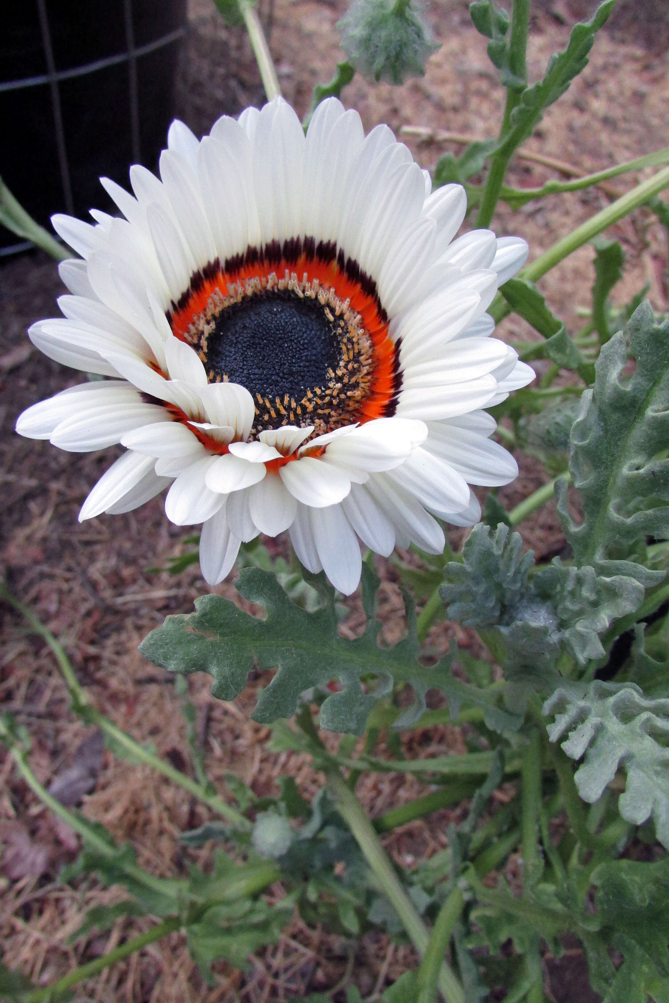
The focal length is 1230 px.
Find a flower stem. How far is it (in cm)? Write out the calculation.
Position in the image: (531, 809)
Edges: (531, 888), (535, 727)
Apparent size = √((535 − 531)² + (888 − 727)²) = 161 px
Actual size ≈ 2.9 cm
Depth = focal length × actual size ÷ apparent size = 1230 × 2.9 ÷ 161 = 22.2 cm
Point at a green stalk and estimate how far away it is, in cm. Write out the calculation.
Position in the image: (83, 827)
Edges: (11, 752), (176, 905)
Apparent size = √((176 − 11)² + (905 − 752)²) = 225 px
Actual size ≈ 4.8 cm
Depth = focal length × actual size ÷ apparent size = 1230 × 4.8 ÷ 225 = 26.2 cm
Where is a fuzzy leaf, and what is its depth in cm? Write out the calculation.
Position in the image: (305, 655)
Edges: (152, 631), (516, 721)
Apparent size = √((516 − 152)² + (721 − 631)²) = 375 px
Actual size ≈ 5.7 cm
Depth = focal length × actual size ÷ apparent size = 1230 × 5.7 ÷ 375 = 18.7 cm
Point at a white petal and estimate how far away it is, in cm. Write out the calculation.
Position in the image: (188, 207)
Edges: (168, 151), (207, 263)
Apparent size = √((207 − 168)² + (263 − 151)²) = 119 px
Actual size ≈ 1.9 cm
Depth = focal length × actual size ÷ apparent size = 1230 × 1.9 ÷ 119 = 19.6 cm
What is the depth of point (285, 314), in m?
0.224
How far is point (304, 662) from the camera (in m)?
0.190
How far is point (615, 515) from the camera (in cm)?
19.1
